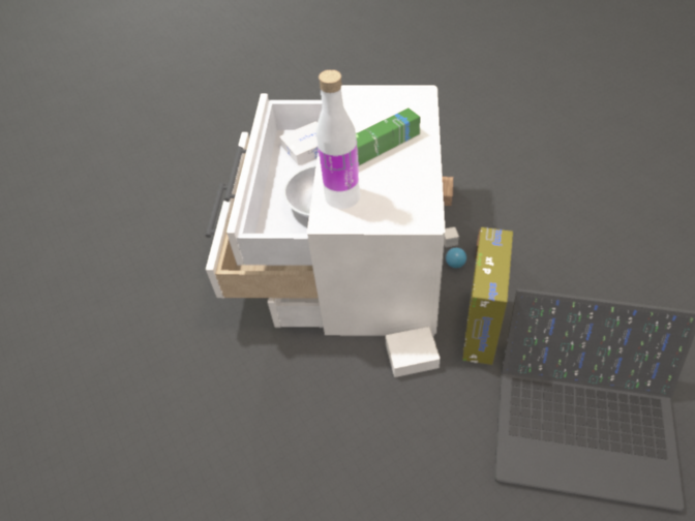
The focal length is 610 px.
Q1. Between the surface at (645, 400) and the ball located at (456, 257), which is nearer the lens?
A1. surface at (645, 400)

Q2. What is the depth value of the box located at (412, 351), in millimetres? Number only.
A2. 1122

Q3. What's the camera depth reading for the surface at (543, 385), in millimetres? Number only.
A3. 1083

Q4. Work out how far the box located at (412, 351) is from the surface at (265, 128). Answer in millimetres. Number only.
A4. 510

